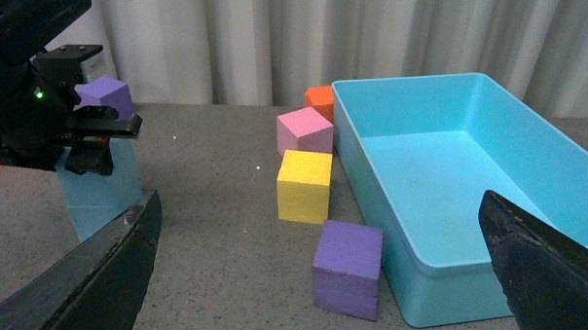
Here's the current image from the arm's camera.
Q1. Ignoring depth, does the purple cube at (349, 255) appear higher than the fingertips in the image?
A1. no

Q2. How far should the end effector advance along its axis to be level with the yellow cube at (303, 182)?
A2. 0.26 m

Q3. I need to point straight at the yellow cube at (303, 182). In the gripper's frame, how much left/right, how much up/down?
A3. 0.02 m to the right; 0.21 m down

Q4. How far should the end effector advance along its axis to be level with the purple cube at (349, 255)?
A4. 0.16 m

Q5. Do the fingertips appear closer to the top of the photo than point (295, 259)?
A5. yes

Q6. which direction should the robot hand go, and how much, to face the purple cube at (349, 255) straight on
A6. 0.05 m to the right; 0.22 m down

